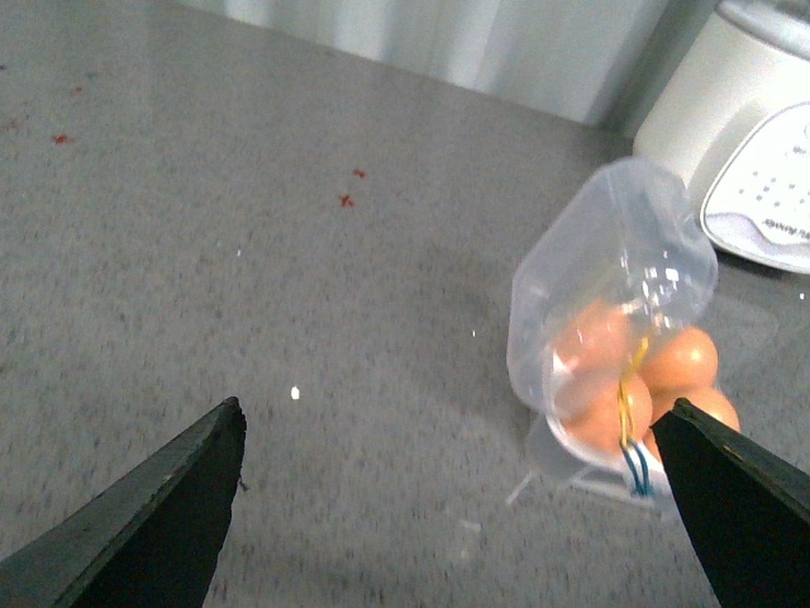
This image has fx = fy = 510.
* **the egg at (687, 361) fingertip range:** 0.206 m.
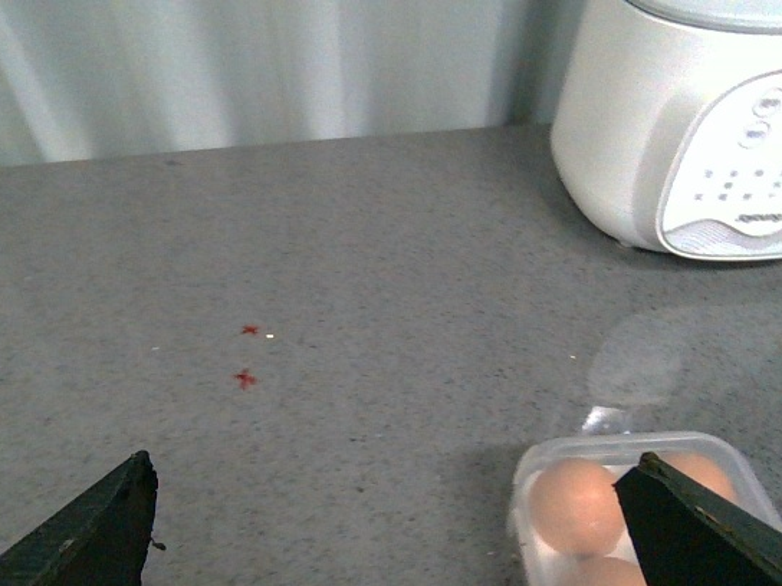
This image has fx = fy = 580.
* **the egg at (575, 513) fingertip range:** 0.172 m.
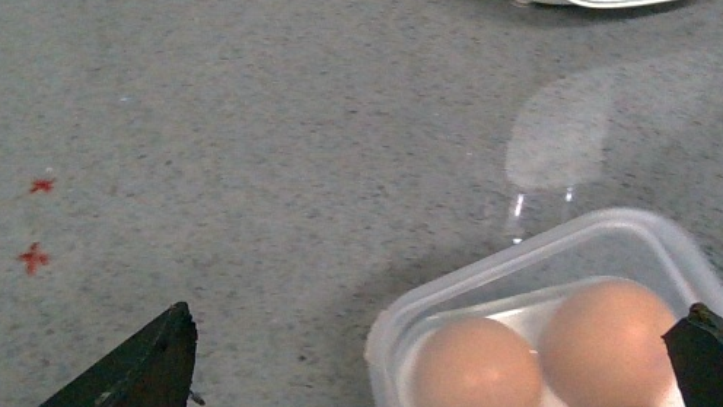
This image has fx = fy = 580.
* **the egg at (475, 391) fingertip range:** 0.075 m.
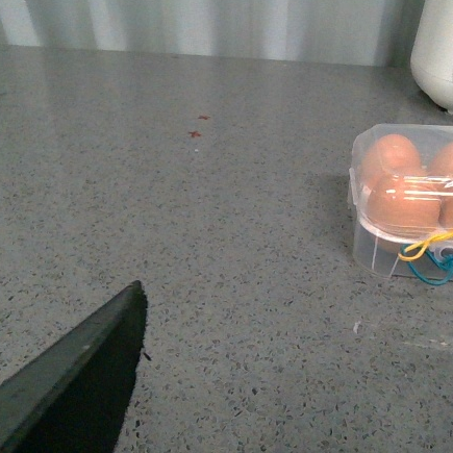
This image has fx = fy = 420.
* **the box at (439, 190) fingertip range:** 0.163 m.
